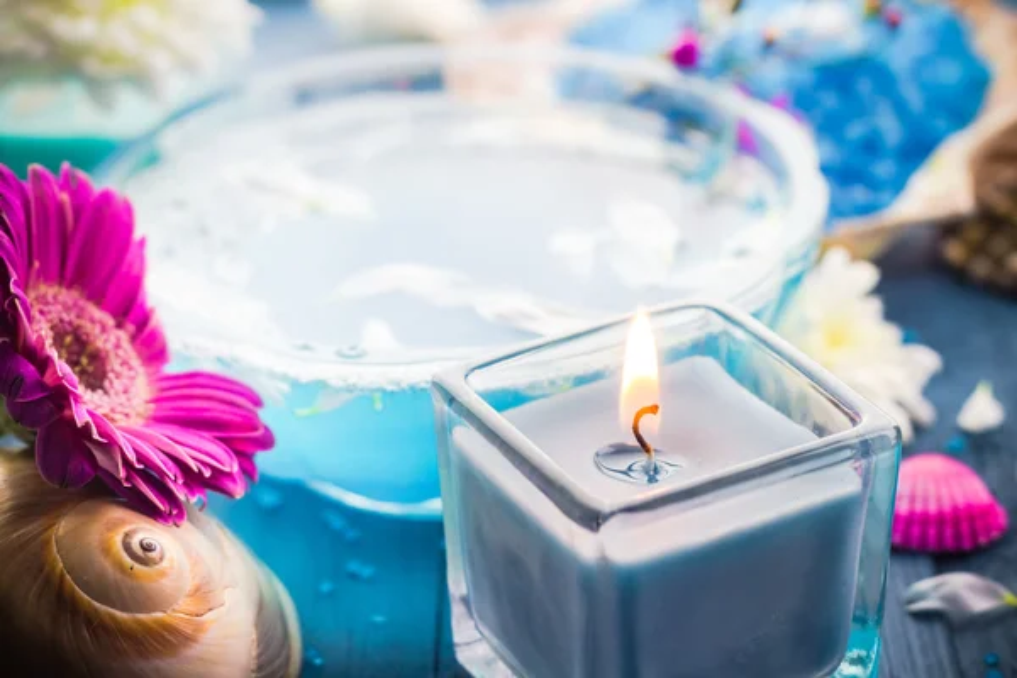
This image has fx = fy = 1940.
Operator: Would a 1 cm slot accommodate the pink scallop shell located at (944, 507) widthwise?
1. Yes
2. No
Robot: 2
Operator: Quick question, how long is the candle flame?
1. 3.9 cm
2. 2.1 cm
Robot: 2
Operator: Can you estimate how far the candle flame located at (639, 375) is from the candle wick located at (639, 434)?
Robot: 1.2 cm.
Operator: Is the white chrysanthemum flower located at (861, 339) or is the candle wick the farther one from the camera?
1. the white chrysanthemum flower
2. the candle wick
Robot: 1
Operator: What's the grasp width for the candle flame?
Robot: 0.6 cm.
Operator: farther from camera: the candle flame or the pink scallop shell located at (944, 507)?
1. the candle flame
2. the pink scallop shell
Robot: 2
